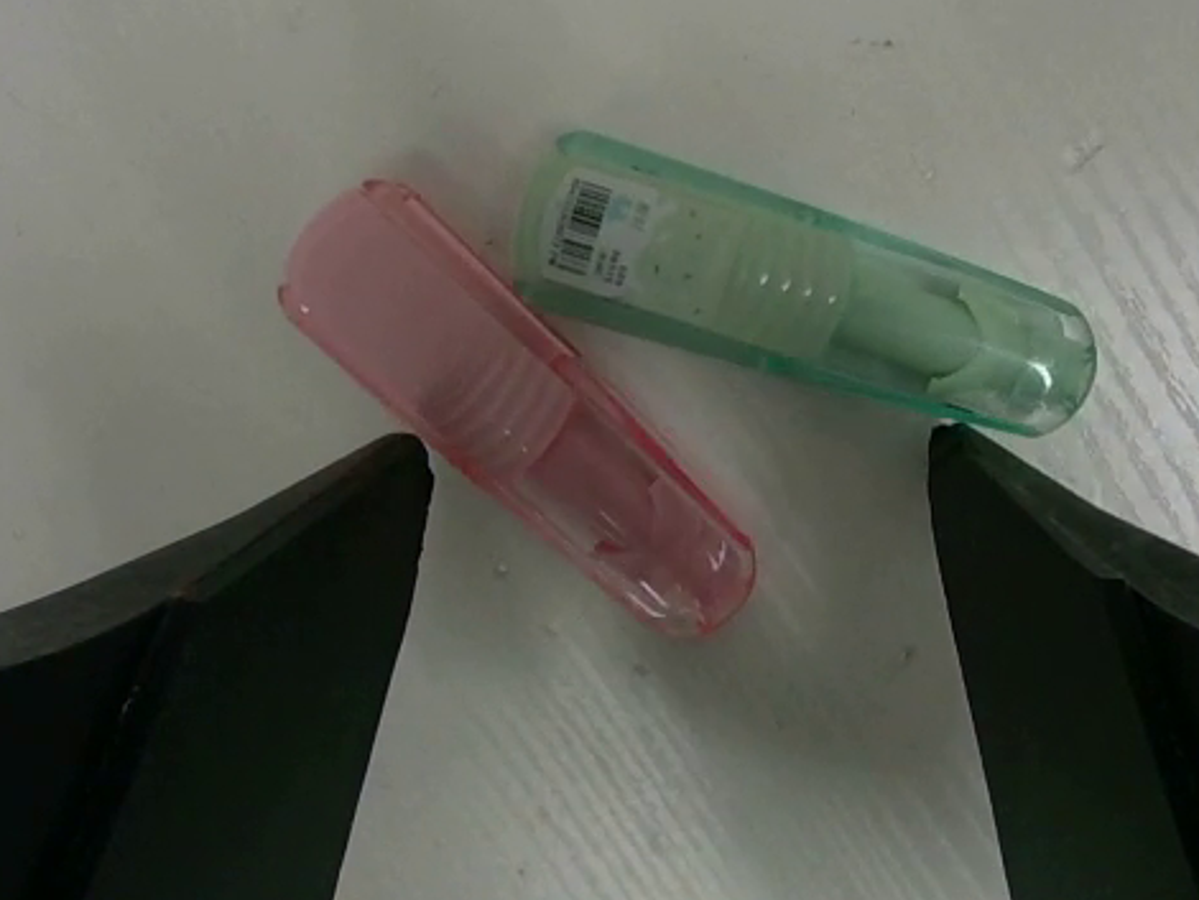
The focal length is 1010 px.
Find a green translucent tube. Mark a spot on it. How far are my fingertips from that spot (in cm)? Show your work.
Where the fingertips would meet: pixel (676, 454), depth ≈ 14.9 cm
Green translucent tube: pixel (636, 240), depth ≈ 14.6 cm
Ahead = object depth - fingertip depth = 14.6 - 14.9 = -0.3 cm
Right of the fingertips ≈ -0.6 cm
Down from the fingertips ≈ -3.1 cm
Straight-line distance = √(ahead² + right² + down²) = √((-0.3)² + (-0.6)² + (-3.1)²) = 3.2 cm
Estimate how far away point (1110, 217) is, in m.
0.146
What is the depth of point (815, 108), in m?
0.151
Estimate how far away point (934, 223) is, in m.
0.149
